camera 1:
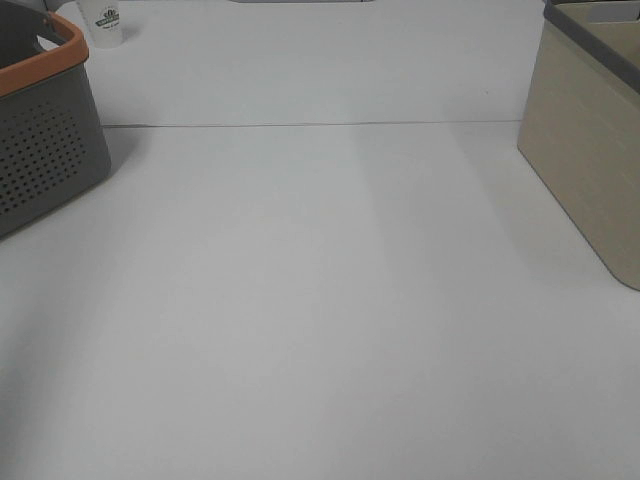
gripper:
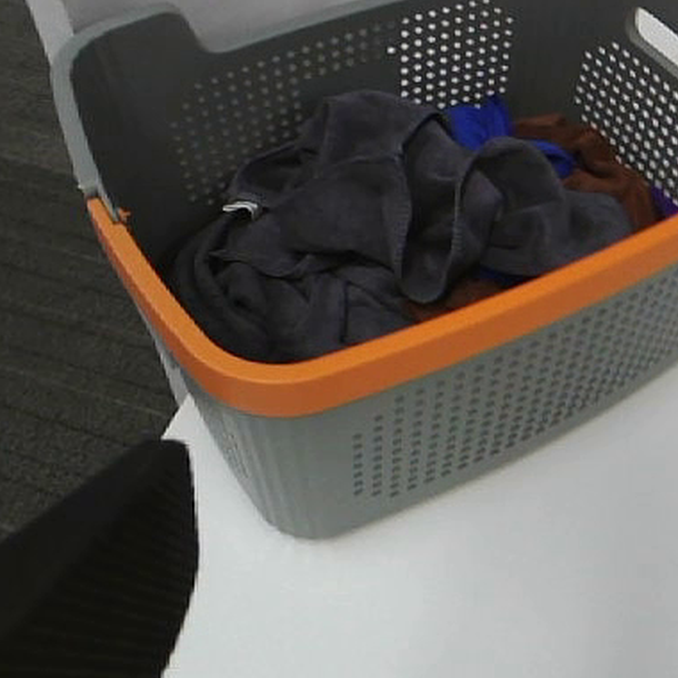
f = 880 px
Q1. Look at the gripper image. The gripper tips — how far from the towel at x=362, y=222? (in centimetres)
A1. 40.8

